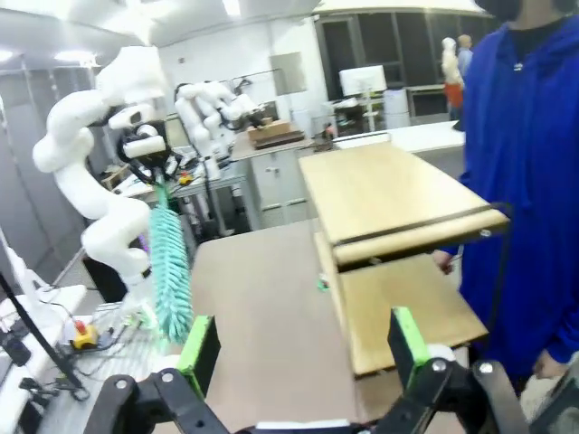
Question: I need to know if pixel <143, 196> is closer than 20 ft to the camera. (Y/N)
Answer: Y

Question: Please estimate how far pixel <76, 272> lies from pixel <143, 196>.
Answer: 7.2 ft

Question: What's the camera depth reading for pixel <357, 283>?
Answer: 1.8 ft

